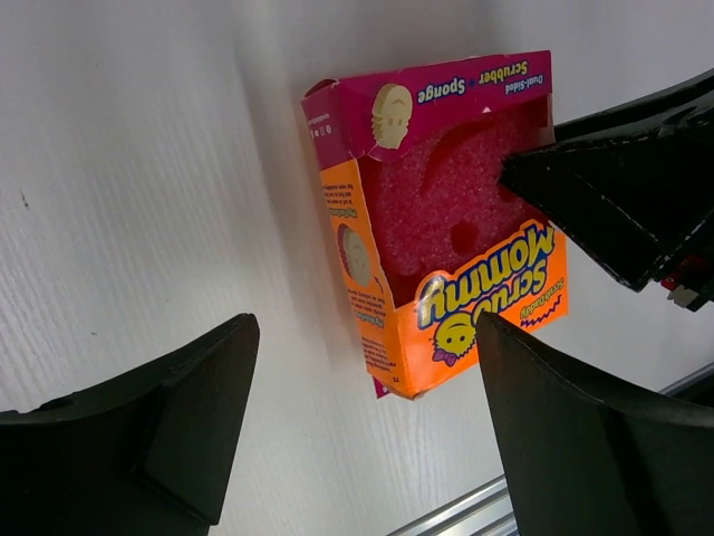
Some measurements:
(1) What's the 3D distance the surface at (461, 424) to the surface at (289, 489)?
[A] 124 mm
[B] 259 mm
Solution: [A] 124 mm
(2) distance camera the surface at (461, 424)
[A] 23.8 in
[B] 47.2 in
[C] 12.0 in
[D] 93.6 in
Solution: [C] 12.0 in
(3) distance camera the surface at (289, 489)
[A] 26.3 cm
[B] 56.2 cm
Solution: [A] 26.3 cm
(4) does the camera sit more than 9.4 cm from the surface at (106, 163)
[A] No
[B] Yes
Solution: [B] Yes
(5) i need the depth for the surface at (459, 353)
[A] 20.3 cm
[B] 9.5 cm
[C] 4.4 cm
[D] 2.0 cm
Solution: [A] 20.3 cm
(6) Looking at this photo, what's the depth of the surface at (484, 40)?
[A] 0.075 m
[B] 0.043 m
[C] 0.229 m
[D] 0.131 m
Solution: [C] 0.229 m
